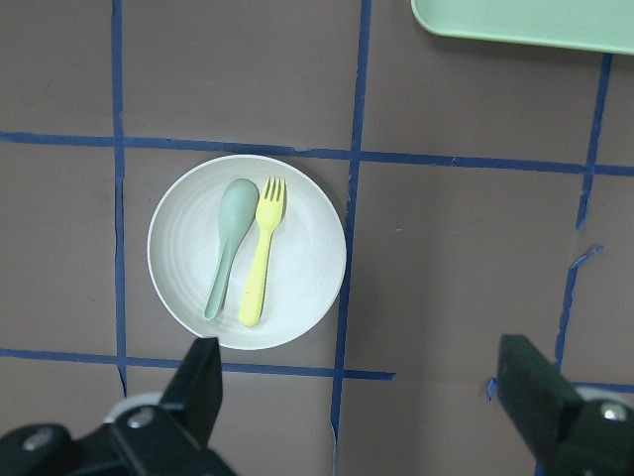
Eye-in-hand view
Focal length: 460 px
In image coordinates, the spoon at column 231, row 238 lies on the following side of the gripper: left.
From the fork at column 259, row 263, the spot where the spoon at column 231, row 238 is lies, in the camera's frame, 2.7 centimeters to the left, 2.6 centimeters up and 0.8 centimeters back.
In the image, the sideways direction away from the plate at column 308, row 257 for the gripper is right.
